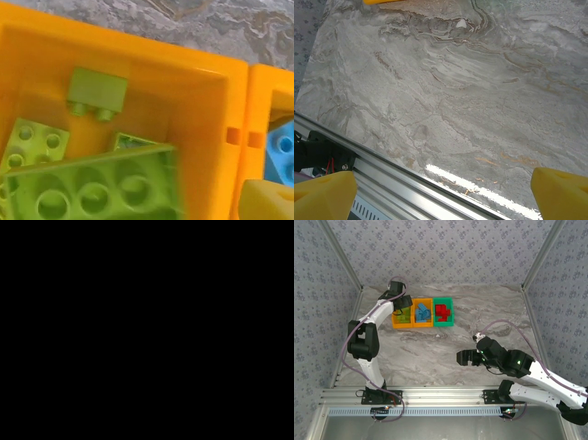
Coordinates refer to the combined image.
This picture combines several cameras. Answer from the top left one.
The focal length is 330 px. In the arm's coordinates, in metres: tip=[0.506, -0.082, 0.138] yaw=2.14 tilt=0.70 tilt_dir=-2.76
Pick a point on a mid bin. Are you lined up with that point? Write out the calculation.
Mid bin: at (257, 117)
Where the gripper would land if lowered straight down: (93, 182)
Gap right in the picture ≈ 0.069 m
Gap up in the picture ≈ 0.028 m
Picture right, in the arm's axes = (cos(yaw), sin(yaw)) = (cos(2.14), sin(2.14)) = (-0.539, 0.842)
Picture up, in the arm's axes = (-sin(yaw), cos(yaw)) = (-0.842, -0.539)
Move = gap right × picture right + gap up × picture up = 0.069 × (-0.539, 0.842) + 0.028 × (-0.842, -0.539) = (-0.061, 0.043) m
New position = tip + move = (0.506, -0.082) + (-0.061, 0.043) = (0.445, -0.039) m
Distance to move = √((-0.061)² + 0.043²) = 0.075 m
Lined up (within 0.02 m)? 0.075 ≥ 0.02, so no
